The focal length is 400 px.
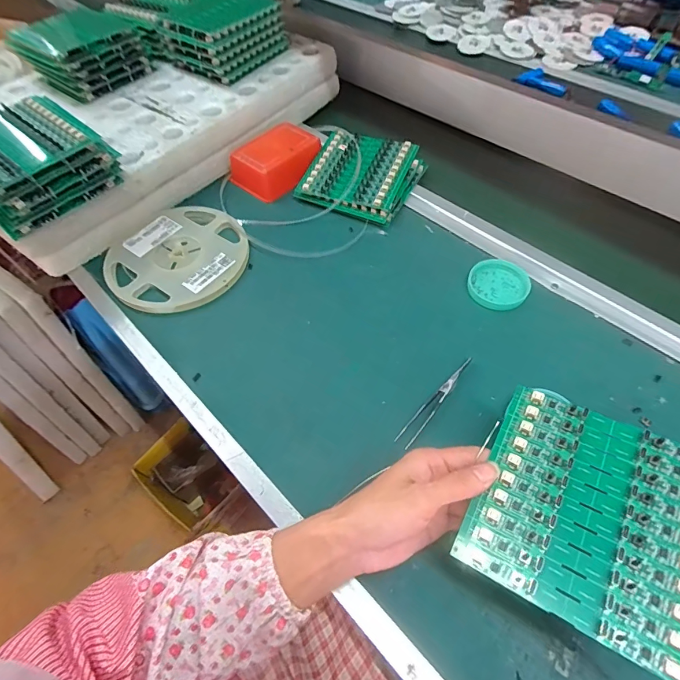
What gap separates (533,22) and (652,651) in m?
1.060

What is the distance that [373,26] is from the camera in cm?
90.7

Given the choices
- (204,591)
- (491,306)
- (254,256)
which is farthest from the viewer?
(254,256)

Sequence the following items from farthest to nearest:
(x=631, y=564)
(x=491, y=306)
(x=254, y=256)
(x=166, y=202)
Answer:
(x=166, y=202) → (x=254, y=256) → (x=491, y=306) → (x=631, y=564)

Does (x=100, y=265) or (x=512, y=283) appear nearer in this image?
(x=512, y=283)

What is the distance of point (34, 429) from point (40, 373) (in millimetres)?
198

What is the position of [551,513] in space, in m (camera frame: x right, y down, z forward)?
(0.140, 0.115, 0.264)

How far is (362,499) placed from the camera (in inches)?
11.21

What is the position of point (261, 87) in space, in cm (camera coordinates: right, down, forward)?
(-12.2, -39.2, 61.9)

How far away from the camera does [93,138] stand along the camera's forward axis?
47.0 cm

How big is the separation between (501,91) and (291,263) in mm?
397

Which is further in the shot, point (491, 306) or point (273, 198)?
point (273, 198)

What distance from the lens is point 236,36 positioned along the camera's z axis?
0.606 meters

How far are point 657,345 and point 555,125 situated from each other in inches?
14.45

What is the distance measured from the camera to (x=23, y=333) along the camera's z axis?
31.94 inches

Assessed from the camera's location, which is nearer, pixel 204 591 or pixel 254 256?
pixel 204 591

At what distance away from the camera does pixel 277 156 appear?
56.8 centimetres

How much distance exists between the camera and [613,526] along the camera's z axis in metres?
0.256

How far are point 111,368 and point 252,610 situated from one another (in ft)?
3.050

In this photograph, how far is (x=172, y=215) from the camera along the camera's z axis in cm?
55.8

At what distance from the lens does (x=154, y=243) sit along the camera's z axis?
52.6 centimetres

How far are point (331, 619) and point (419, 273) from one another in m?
0.384

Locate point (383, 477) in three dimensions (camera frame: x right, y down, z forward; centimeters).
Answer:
(3.2, 10.1, 29.2)
